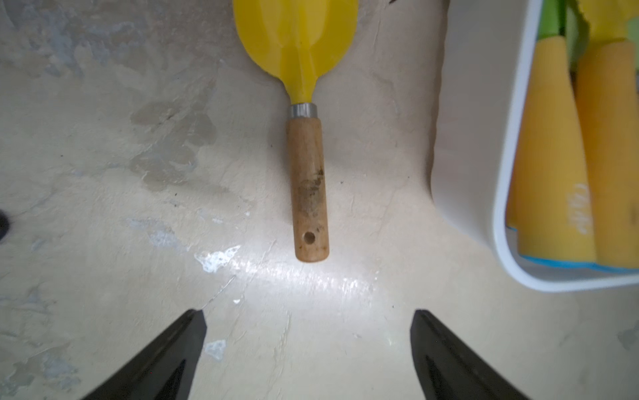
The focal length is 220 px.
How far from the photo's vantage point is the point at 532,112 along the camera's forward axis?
109 millimetres

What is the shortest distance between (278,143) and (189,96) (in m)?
0.06

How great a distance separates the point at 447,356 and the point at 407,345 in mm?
157

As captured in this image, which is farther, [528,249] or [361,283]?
[361,283]

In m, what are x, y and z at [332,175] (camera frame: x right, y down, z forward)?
(0.017, -0.012, 0.157)

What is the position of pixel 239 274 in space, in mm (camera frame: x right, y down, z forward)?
(-50, 54, 160)

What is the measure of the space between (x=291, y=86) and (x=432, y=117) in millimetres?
102

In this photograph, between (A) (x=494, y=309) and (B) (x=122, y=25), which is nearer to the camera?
(B) (x=122, y=25)

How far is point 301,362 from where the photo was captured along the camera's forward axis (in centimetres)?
18.3

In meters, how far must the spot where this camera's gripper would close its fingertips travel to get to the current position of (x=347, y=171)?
0.10

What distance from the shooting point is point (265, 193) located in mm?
152

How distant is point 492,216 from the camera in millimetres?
105

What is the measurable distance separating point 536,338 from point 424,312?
23.5 cm

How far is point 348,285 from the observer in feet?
0.58

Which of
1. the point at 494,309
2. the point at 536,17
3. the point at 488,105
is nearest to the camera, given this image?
the point at 536,17

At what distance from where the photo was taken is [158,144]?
0.13 metres

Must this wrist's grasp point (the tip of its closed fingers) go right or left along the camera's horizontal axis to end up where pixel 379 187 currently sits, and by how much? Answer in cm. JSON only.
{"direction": "right", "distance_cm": 5.2}

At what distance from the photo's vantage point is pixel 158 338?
79mm

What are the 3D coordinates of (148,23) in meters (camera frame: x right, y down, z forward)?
(-0.086, -0.085, 0.119)

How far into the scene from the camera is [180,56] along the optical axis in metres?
0.12

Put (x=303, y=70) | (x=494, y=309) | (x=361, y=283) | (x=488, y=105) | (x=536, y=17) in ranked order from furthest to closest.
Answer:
1. (x=494, y=309)
2. (x=361, y=283)
3. (x=303, y=70)
4. (x=488, y=105)
5. (x=536, y=17)

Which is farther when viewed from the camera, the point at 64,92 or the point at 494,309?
the point at 494,309

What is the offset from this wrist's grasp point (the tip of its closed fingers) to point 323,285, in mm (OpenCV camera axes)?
(11, 15, 77)

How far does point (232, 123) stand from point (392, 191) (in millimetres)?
119

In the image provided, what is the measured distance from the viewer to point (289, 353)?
0.589ft

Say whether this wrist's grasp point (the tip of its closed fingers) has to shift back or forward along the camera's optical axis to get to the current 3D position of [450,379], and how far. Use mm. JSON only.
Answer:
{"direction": "back", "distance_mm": 30}

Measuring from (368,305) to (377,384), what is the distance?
0.256 ft
